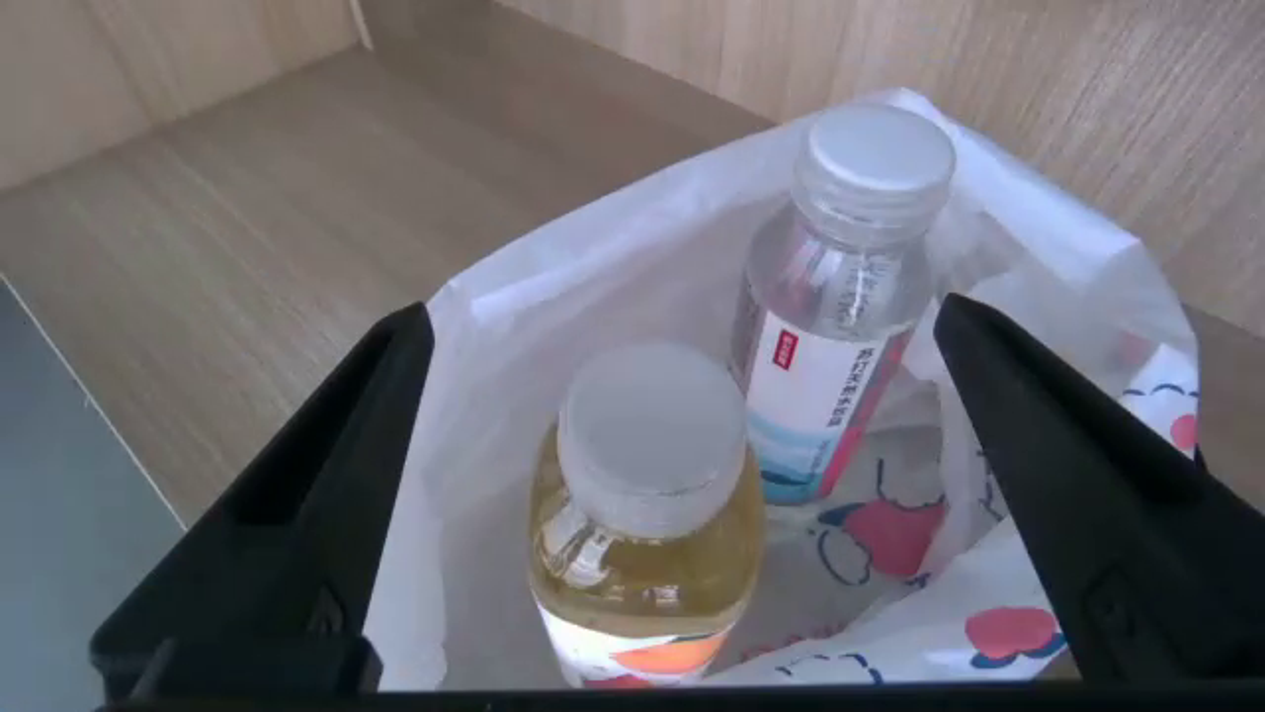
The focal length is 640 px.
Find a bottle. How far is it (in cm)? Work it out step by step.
Pixel: (837, 295)
Edge pixels: (747, 262), (906, 339)
Span in the image = sqrt((906 - 747)^2 + (339 - 262)^2) = 177 px
Real span ≈ 5.4 cm
Distance from the camera = focal length * real span / span in the image = 640 * 5.4 / 177 = 19.5 cm
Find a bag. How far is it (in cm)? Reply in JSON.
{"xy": [1082, 287], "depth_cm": 26.0}
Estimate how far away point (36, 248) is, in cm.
45.6
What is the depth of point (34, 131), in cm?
45.4
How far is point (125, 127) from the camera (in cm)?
49.1
